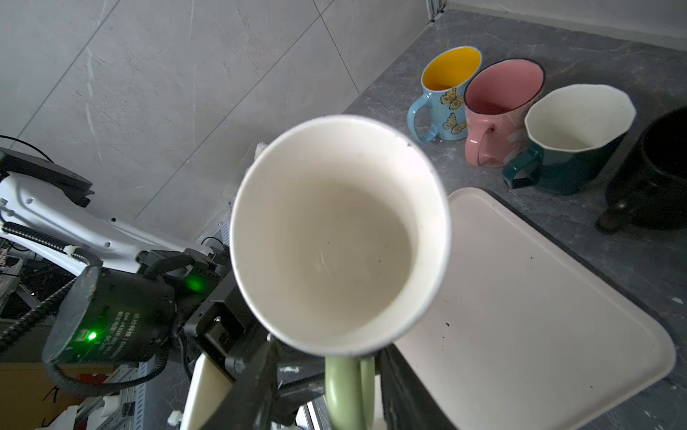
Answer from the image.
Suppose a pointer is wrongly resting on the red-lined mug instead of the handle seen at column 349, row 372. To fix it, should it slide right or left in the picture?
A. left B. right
A
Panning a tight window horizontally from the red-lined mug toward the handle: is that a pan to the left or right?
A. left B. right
A
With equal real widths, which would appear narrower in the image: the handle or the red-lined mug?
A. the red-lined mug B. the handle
A
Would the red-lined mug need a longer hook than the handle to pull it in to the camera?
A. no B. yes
B
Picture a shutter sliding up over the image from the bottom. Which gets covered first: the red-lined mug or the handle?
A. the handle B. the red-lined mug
A
